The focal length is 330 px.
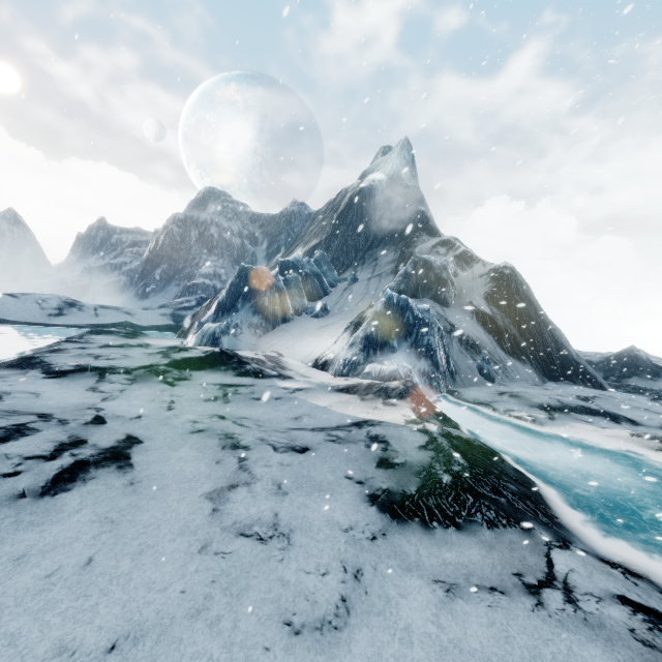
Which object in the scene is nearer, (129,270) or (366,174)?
(366,174)

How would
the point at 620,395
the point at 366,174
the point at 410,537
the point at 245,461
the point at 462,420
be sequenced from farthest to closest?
1. the point at 366,174
2. the point at 620,395
3. the point at 462,420
4. the point at 245,461
5. the point at 410,537

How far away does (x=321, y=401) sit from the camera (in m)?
13.2

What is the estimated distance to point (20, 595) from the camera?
372 centimetres

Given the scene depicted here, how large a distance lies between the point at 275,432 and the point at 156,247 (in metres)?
72.3

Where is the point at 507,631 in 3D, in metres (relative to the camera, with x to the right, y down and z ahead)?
(2.14, 3.64, 4.01)

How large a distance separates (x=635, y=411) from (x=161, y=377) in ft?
84.0

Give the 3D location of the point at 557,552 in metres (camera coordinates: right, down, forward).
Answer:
(3.82, 3.75, 5.59)

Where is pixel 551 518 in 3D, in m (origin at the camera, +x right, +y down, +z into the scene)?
(4.50, 3.83, 6.75)

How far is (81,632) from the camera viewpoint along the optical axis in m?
3.41

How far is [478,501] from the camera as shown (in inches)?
255

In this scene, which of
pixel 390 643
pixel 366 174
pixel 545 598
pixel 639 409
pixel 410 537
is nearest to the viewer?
pixel 390 643

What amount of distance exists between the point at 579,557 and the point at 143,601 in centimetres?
666

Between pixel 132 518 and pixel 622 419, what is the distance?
67.3ft

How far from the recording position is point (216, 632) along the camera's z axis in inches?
142

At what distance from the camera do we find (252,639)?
11.7 feet

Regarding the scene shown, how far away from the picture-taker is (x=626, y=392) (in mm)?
27938

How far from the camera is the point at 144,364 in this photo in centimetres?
1416

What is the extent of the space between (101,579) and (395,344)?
18.7m

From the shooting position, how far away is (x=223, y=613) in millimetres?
3822

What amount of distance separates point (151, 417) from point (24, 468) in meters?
3.60

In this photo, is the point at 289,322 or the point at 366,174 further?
the point at 366,174

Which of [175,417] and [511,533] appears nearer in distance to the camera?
[511,533]
